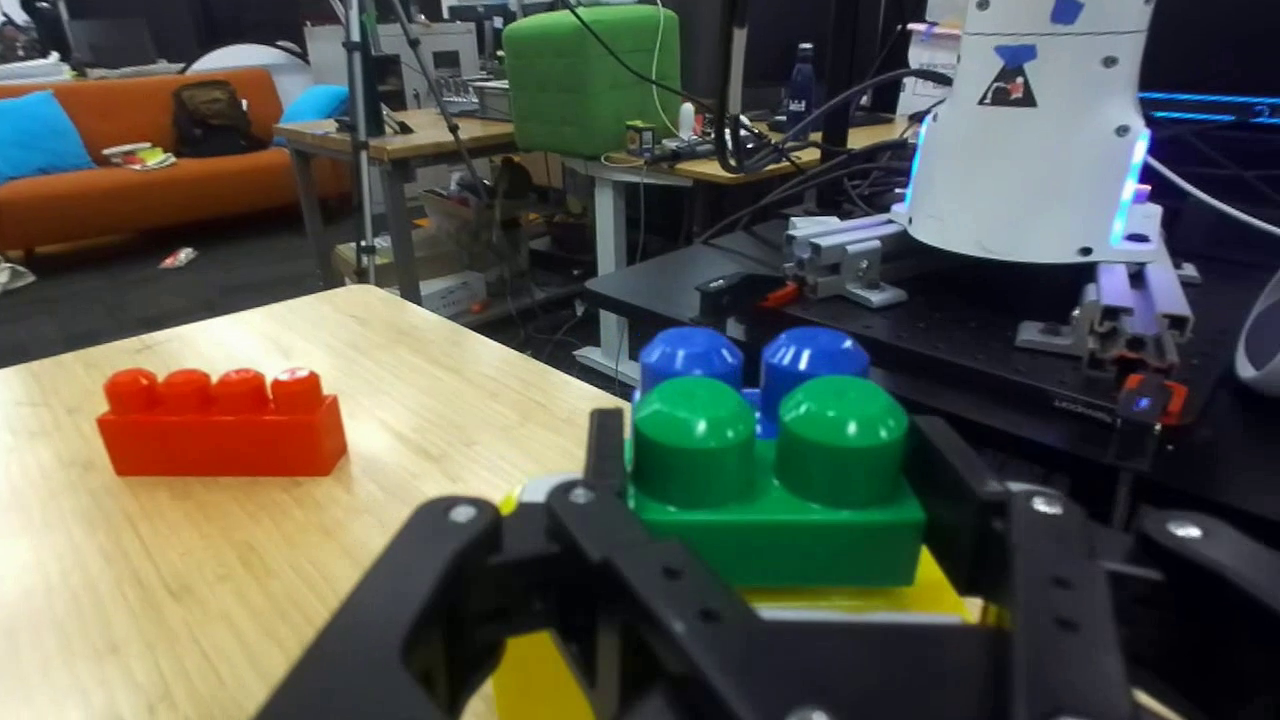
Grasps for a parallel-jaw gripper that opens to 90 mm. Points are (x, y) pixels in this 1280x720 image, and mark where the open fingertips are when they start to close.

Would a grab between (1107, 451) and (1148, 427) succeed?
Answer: No

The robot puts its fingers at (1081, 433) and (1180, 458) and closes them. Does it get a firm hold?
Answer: Yes

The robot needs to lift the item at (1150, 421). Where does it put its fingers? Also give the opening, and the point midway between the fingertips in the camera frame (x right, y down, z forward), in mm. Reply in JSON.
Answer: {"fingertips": [[1085, 429], [1174, 449]], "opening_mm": 39, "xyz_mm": [251, 39, 376]}

